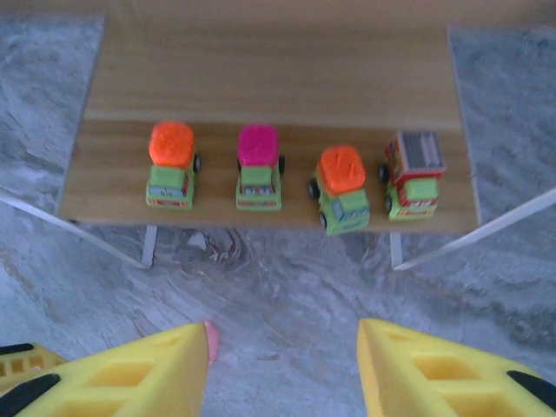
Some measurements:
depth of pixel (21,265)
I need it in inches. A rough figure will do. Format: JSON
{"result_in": 15}
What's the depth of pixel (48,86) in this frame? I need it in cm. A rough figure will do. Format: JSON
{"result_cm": 45}
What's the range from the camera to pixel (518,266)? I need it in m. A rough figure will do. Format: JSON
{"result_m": 0.39}
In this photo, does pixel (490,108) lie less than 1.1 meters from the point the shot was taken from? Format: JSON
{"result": true}
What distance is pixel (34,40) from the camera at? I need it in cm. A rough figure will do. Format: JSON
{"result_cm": 48}
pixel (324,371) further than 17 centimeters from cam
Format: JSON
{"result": true}
